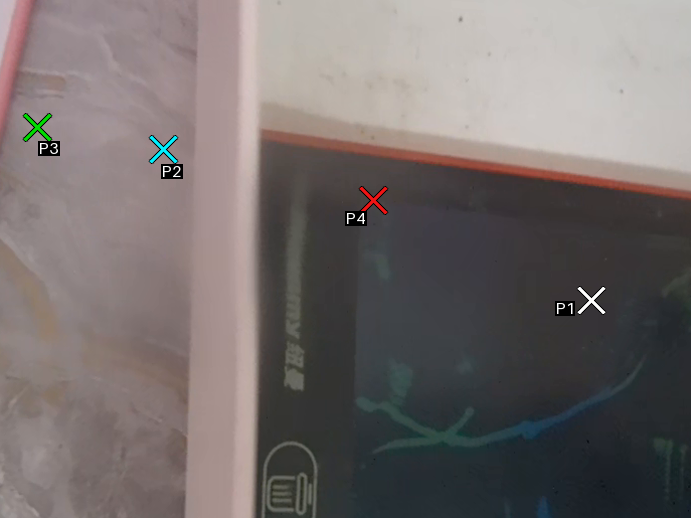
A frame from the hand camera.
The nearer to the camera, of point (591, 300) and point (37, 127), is point (37, 127).
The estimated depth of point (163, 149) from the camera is 15.2 cm.
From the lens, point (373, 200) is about 15.4 cm away.
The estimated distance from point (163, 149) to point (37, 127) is 2.7 cm.
